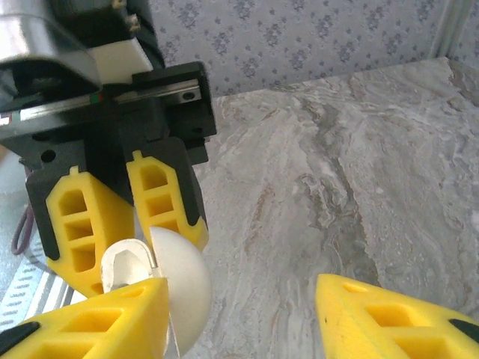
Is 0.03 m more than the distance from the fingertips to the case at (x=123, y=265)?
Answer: No.
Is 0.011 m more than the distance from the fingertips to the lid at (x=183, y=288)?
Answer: No.
